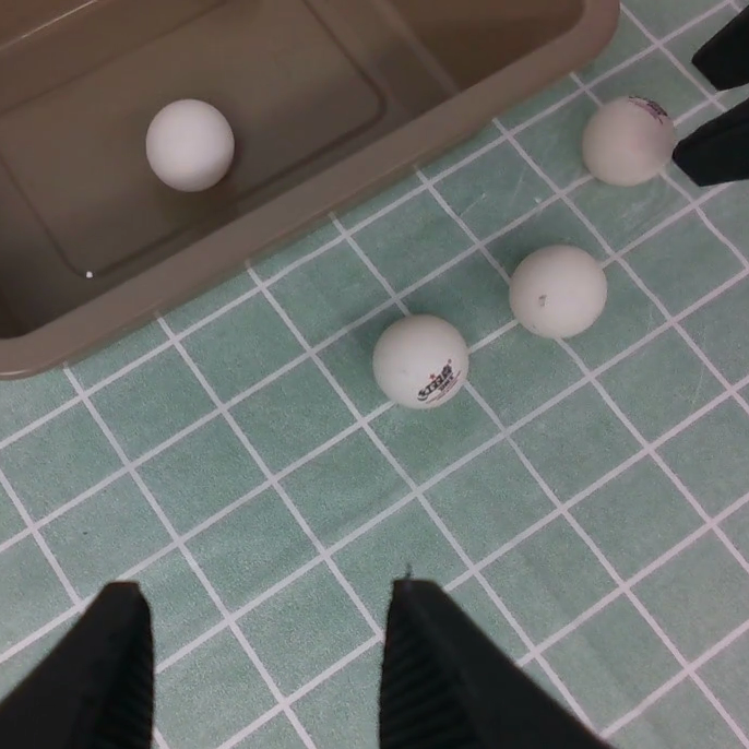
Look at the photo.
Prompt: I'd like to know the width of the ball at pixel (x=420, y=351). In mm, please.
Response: About 39 millimetres

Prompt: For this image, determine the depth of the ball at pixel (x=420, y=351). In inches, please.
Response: About 16 inches

